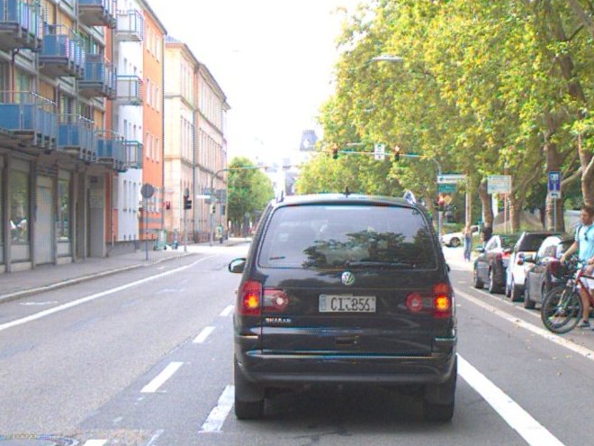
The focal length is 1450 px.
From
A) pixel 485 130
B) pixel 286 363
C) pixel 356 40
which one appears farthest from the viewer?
pixel 356 40

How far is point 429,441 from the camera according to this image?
33.9 ft

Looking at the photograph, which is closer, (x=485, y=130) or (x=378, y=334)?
(x=378, y=334)

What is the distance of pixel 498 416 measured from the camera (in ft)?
38.7

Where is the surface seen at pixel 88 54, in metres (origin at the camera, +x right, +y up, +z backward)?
(-8.48, 6.54, -59.57)

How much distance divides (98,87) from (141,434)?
46.2m

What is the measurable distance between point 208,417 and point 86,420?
954 millimetres

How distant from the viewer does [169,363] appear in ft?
52.6

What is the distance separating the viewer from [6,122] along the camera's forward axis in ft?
131

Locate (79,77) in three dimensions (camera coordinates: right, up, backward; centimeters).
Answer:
(-761, 484, -5118)

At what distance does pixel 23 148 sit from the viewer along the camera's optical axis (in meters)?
44.8

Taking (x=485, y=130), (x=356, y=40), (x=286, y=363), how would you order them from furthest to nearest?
(x=356, y=40) > (x=485, y=130) > (x=286, y=363)

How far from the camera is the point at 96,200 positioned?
208ft

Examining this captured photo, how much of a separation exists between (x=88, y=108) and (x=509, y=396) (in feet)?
157

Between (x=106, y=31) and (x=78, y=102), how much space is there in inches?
344

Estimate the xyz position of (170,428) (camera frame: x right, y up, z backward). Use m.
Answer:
(-0.94, -1.46, -10.92)

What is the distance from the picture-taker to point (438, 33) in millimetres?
57896

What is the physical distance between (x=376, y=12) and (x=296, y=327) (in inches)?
2543

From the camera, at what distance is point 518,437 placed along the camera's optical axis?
34.9ft

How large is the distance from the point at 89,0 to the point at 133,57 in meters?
16.2

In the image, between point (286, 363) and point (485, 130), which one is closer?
point (286, 363)

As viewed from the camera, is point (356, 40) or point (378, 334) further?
point (356, 40)

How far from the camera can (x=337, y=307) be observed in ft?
34.7
